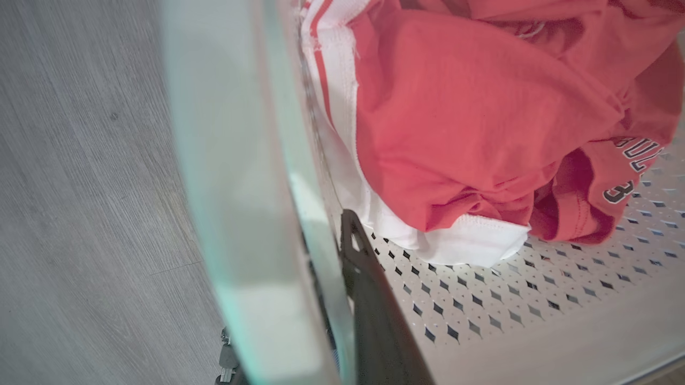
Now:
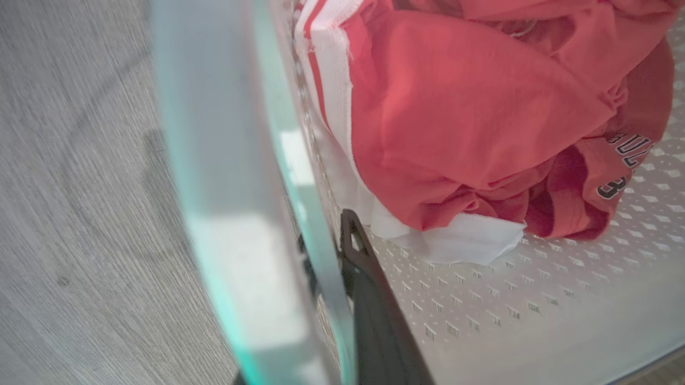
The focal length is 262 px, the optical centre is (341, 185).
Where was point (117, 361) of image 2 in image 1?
[140, 190]
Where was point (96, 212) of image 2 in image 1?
[143, 65]
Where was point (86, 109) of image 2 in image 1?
out of view
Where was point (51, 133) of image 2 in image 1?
[124, 12]
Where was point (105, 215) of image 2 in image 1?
[149, 67]
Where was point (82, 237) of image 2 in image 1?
[132, 83]
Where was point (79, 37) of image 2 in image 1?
out of view
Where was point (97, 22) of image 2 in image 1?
out of view
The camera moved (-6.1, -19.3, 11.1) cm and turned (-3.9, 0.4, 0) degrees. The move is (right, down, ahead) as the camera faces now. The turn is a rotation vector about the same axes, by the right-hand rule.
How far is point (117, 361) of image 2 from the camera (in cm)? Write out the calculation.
Match in image 1: (140, 190)
Lens distortion: too large to triangulate
Depth ≈ 24.7 cm
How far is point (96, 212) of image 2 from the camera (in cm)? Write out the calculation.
Match in image 1: (143, 65)
Lens distortion: too large to triangulate
Depth ≈ 19.5 cm
